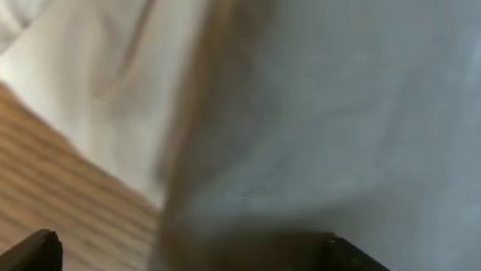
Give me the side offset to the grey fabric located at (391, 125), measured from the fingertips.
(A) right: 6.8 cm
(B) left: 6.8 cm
(A)
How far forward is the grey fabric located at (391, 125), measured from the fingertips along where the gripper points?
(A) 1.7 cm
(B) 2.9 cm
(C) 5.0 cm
(C)
